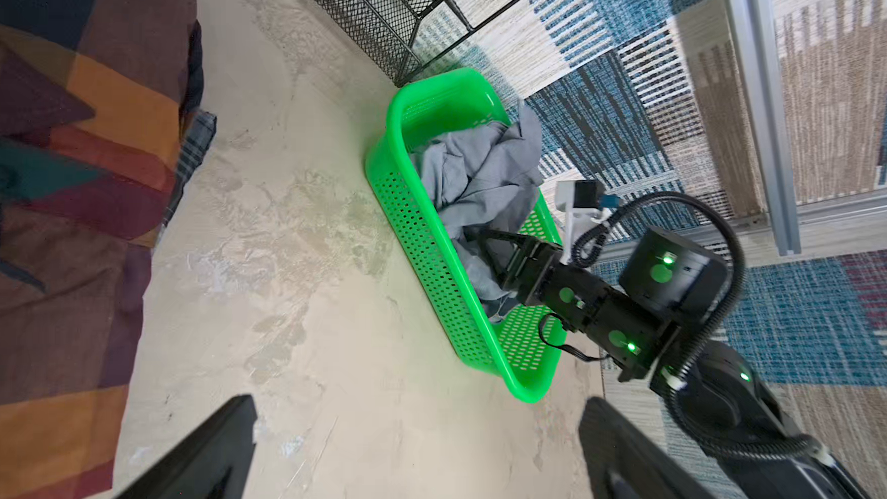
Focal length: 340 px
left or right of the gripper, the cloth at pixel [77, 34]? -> Left, judging by the image.
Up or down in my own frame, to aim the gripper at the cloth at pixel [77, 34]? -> Shift up.
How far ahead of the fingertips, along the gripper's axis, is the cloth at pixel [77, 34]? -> Estimated 0.132 meters.
